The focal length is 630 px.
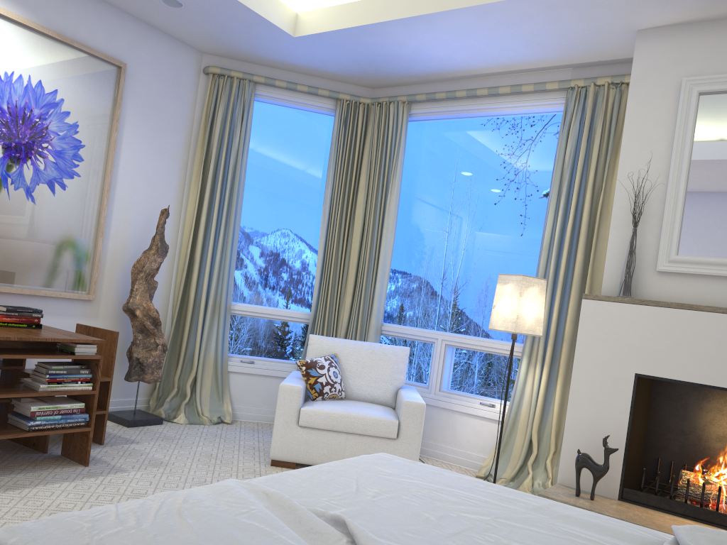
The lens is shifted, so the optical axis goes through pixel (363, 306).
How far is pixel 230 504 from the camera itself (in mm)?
1091

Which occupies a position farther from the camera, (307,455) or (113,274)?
(113,274)

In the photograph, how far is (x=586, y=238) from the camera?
140 inches

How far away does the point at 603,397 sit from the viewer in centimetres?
306

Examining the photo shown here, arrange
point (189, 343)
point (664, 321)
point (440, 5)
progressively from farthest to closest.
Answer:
point (189, 343) → point (440, 5) → point (664, 321)

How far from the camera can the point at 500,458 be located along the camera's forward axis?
3747 mm

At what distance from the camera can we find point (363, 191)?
4.49m

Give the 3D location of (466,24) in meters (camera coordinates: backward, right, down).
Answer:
(-3.39, 0.56, -1.52)

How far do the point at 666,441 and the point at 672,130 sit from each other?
1.59 m

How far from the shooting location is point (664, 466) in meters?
3.29

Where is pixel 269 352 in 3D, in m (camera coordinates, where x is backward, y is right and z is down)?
(-4.50, -0.67, 0.33)

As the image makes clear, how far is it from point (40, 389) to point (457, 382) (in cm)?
240

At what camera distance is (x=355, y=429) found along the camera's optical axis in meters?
3.36

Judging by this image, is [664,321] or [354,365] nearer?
[664,321]

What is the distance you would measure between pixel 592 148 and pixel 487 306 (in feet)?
3.70

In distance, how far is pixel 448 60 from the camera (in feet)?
12.8

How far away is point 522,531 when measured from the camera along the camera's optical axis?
125 cm

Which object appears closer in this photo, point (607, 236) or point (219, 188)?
point (607, 236)

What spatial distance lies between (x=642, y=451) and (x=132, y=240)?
10.7 ft

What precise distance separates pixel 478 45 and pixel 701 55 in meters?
1.17

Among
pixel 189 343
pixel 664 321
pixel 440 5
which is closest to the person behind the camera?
pixel 664 321

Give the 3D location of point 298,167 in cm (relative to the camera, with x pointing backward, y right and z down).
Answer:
(-456, -47, -101)

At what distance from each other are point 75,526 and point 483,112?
3.73m
